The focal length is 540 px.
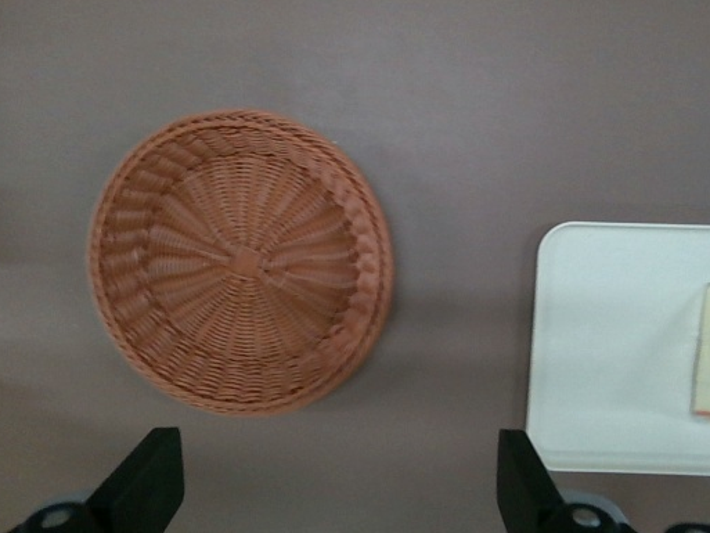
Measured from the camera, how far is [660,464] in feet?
1.827

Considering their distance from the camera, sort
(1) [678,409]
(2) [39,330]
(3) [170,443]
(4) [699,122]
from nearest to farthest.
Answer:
(3) [170,443]
(4) [699,122]
(1) [678,409]
(2) [39,330]

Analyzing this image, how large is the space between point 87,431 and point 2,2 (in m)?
0.453

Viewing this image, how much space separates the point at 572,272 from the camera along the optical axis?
1.759 feet

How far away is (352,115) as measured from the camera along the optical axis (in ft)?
1.754

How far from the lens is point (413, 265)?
0.551m

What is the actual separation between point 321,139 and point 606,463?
45.0cm

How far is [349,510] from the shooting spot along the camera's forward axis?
596 mm

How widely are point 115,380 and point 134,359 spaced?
8.6 centimetres

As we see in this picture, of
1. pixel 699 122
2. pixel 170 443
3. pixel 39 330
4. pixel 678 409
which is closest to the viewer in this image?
pixel 170 443

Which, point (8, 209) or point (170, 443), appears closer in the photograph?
point (170, 443)

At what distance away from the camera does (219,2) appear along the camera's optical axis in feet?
1.741

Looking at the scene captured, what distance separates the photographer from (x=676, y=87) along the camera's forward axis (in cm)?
50.3

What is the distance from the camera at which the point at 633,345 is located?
542 mm

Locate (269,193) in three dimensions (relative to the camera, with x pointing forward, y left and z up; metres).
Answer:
(0.537, 0.084, 0.073)

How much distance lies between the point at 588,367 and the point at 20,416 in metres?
0.623

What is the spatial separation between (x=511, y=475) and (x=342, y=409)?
1.527ft

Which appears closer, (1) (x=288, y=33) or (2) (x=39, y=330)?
(1) (x=288, y=33)

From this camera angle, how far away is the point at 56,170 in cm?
57.0

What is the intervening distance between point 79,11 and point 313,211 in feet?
1.003

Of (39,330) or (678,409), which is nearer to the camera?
(678,409)

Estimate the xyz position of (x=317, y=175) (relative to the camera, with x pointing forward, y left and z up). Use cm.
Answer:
(52.3, 3.6, 8.9)

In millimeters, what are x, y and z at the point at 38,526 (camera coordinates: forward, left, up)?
(104, 59, -49)
